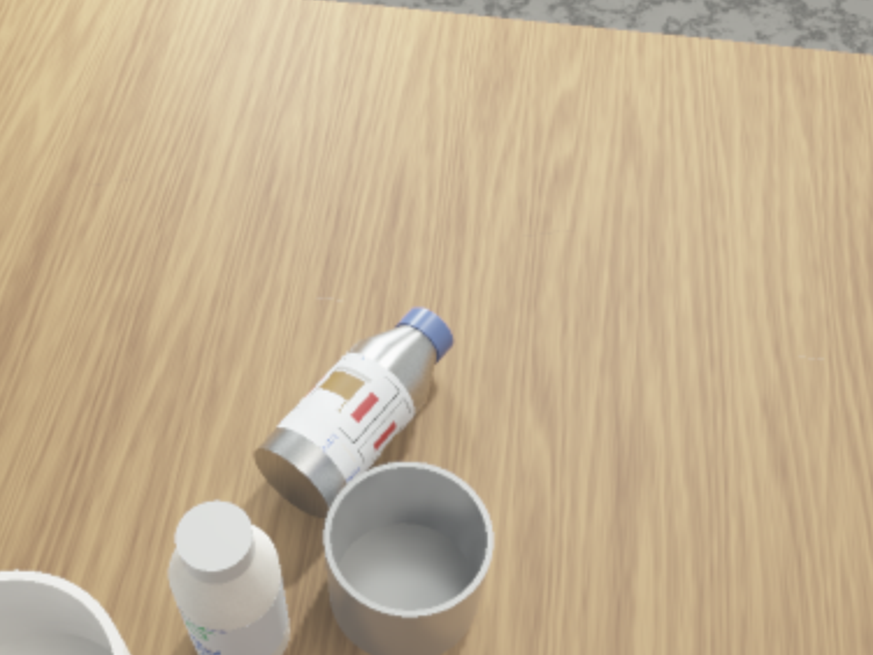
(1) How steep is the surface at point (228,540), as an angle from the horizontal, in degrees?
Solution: 0
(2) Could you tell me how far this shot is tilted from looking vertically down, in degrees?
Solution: 37
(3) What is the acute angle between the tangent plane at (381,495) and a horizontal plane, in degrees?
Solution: 90
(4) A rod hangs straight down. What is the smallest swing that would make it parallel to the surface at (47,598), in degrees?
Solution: 1
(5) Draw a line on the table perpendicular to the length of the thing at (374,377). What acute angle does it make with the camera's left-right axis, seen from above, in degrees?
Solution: 31
